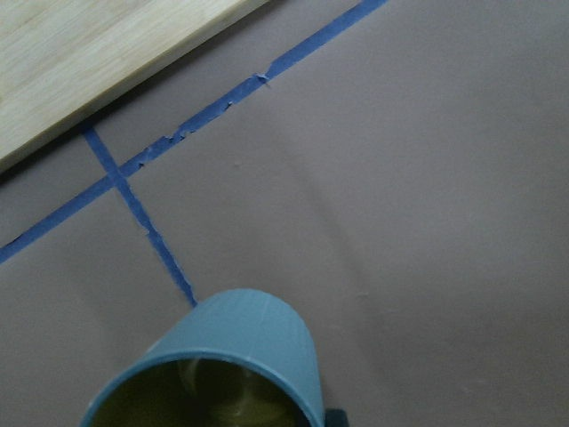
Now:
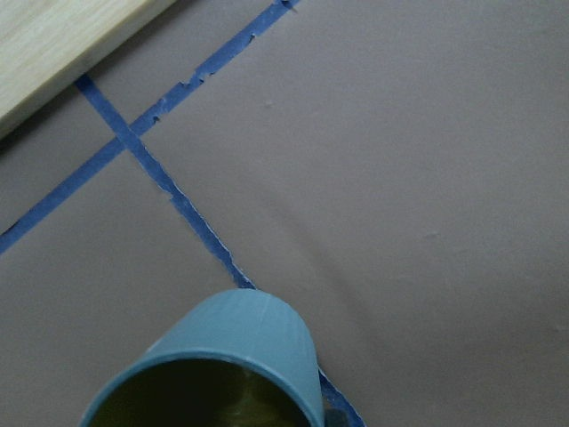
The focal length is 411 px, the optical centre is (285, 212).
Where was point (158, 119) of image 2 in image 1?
[143, 165]
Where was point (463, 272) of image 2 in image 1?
[386, 329]
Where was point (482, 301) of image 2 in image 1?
[399, 355]
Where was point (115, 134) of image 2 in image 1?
[106, 173]
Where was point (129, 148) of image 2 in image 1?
[117, 186]
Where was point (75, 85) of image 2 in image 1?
[74, 130]
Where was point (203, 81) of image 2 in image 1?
[183, 137]
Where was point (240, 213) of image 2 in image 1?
[203, 253]
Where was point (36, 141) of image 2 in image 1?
[41, 171]
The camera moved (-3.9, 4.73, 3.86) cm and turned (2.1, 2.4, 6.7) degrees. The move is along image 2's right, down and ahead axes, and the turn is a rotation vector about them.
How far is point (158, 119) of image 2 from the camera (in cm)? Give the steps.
Same point in image 1: (143, 165)
Lens distortion: small
With the camera's turn undone = (143, 165) rotated by (-2.1, -2.4, -6.7) degrees = (120, 198)
Parallax in y = 198 − 119 = 79 px
Pixels from centre = 198 − 212 = -14 px
Depth = (focal length × move down − pixels from centre × move ahead) / parallax = (411 × 4.73 − (-14) × 3.86) / 79 = (1944.03 − (-54.04)) / 79 = 1998.07 / 79 = 25.3 cm
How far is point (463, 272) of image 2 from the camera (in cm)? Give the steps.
Same point in image 1: (386, 329)
Lens distortion: small
With the camera's turn undone = (386, 329) rotated by (-2.1, -2.4, -6.7) degrees = (383, 333)
Parallax in x = 383 − 463 = -80 px
Pixels from centre = 383 − 285 = 98 px
Depth = (focal length × move right − pixels from centre × move ahead) / parallax = (411 × (-3.9) − 98 × 3.86) / (-80) = (-1602.9 − 378.28) / (-80) = -1981.18 / (-80) = 24.8 cm
